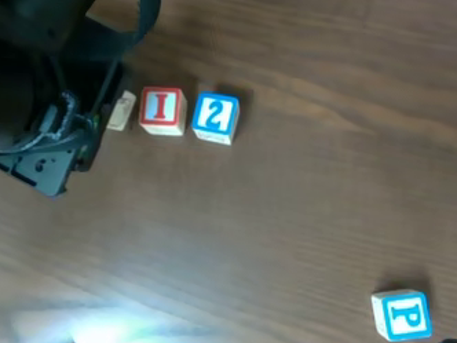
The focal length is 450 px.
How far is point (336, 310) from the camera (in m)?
0.340
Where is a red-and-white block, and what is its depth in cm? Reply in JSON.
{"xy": [164, 104], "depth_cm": 34.0}
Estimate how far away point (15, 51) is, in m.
0.178
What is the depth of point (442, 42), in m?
0.347
